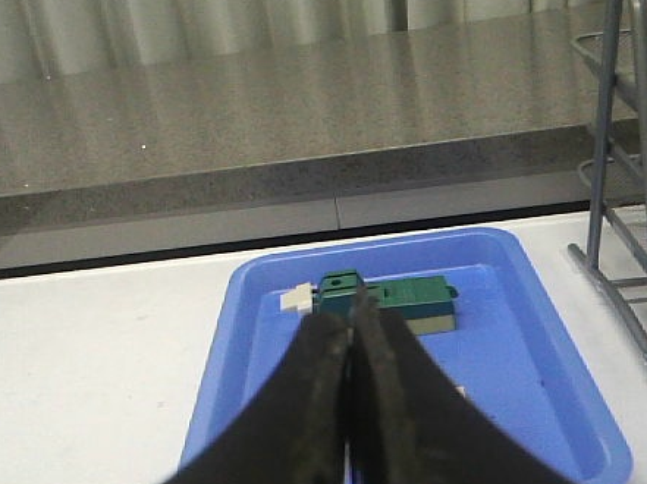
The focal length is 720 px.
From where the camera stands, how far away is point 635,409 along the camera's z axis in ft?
1.561

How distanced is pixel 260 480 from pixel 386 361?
1.23 inches

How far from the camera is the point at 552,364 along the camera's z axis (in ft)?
1.626

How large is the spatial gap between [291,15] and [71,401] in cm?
82.9

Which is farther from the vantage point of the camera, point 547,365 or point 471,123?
point 471,123

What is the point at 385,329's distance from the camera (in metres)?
0.108

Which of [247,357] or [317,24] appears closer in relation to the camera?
[247,357]

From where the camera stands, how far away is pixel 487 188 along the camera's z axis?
729 mm

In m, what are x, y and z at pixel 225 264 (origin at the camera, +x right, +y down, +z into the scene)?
(-0.102, 0.023, 0.756)

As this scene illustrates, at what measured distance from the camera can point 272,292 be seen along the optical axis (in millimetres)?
675

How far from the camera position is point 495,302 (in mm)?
605

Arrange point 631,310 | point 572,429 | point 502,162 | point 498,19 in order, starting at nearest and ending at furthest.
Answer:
point 572,429 < point 631,310 < point 502,162 < point 498,19

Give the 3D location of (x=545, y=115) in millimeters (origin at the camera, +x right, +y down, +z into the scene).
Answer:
(228, -130, 728)

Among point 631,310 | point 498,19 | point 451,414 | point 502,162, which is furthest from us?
point 498,19

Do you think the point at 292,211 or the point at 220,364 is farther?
the point at 292,211

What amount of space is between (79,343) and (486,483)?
64.3 centimetres

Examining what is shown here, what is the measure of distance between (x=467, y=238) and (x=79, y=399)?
355 mm

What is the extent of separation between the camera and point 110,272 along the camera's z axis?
2.564 ft

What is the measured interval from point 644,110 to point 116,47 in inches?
42.49

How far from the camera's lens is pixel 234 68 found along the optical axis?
3.807 feet

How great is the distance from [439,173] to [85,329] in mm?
371

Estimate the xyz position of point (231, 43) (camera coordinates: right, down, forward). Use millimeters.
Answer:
(-161, -345, 1235)

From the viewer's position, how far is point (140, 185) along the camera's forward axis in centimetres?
74.7
